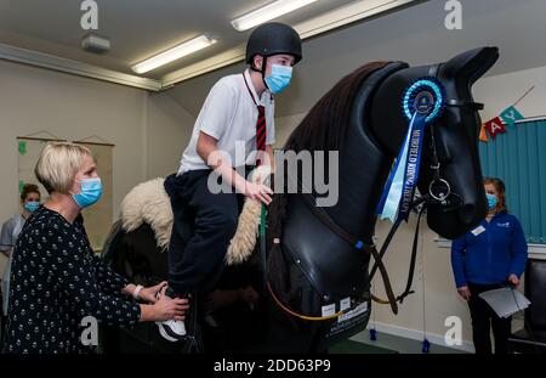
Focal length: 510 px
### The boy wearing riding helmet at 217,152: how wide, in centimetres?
About 40.6 cm across.

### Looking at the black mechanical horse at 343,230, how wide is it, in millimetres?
About 731 mm, judging by the image.

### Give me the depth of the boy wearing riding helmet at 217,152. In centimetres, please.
I'd say 216.2 cm.

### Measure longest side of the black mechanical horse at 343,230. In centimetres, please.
It measures roughly 172.2 cm.

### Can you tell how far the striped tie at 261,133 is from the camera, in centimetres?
Somewhere near 233.0 cm.

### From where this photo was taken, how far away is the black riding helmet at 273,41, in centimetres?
I'd estimate 215.1 cm.

